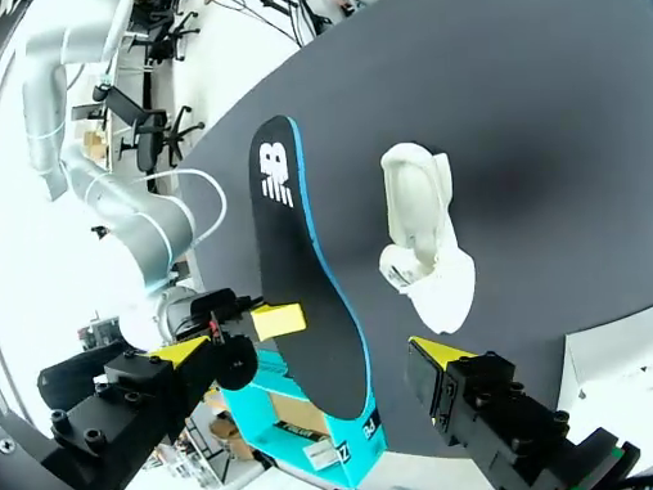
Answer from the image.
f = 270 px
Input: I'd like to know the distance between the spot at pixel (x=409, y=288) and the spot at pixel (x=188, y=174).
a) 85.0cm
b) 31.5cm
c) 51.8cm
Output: a
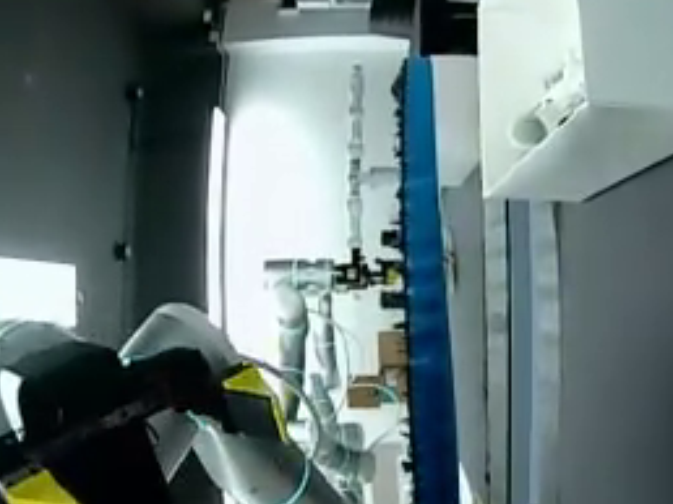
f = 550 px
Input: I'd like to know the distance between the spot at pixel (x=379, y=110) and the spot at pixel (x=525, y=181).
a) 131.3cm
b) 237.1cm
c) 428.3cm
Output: c
